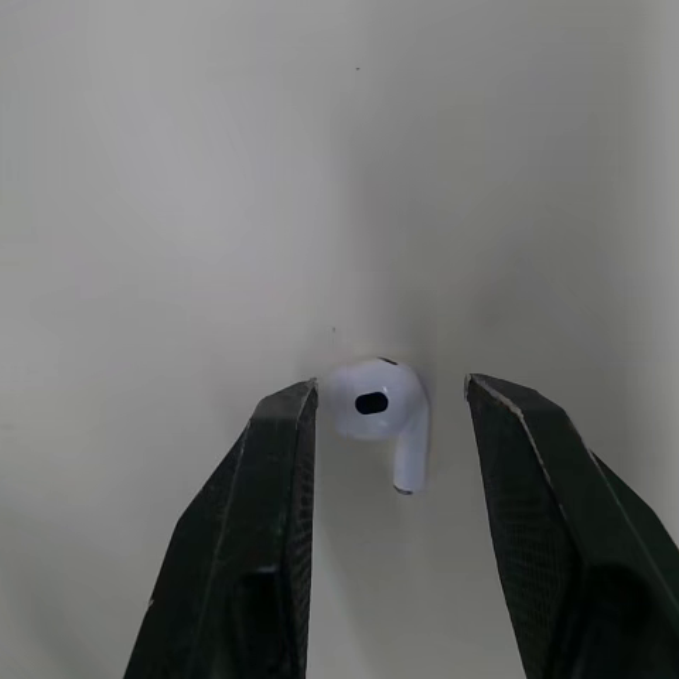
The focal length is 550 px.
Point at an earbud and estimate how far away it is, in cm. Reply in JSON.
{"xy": [376, 399], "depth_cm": 11.6}
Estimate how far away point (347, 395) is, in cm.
11.6
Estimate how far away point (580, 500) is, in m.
0.063
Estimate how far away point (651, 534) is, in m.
0.063
